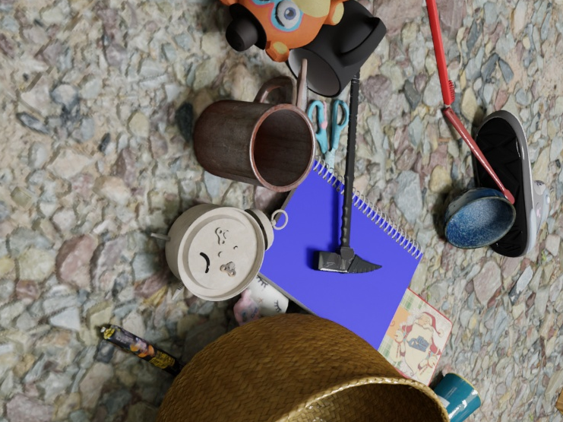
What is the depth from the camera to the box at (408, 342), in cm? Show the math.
Edges: (433, 307), (398, 370)
True size parallel to the image plane ≈ 10.0 cm
Apparent size = sqrt((433 - 398)^2 + (370 - 307)^2) = 72 px
Focal length ≈ 700 px
Depth = focal length * true size / apparent size = 700 * 10.0 / 72 = 97.2 cm
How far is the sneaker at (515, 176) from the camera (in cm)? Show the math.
Edges: (492, 112), (526, 252)
True size parallel to the image plane ≈ 24.4 cm
Apparent size = sqrt((526 - 492)^2 + (252 - 112)^2) = 144 px
Depth = focal length * true size / apparent size = 700 * 24.4 / 144 = 118.6 cm
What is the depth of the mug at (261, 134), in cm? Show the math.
Edges: (192, 134), (314, 134)
True size parallel to the image plane ≈ 13.0 cm
Apparent size = 314 - 192 = 122 px
Depth = focal length * true size / apparent size = 700 * 13.0 / 122 = 74.6 cm
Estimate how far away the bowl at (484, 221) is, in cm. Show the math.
Edges: (444, 217), (515, 217)
True size parallel to the image plane ≈ 11.3 cm
Apparent size = 515 - 444 = 71 px
Depth = focal length * true size / apparent size = 700 * 11.3 / 71 = 111.4 cm
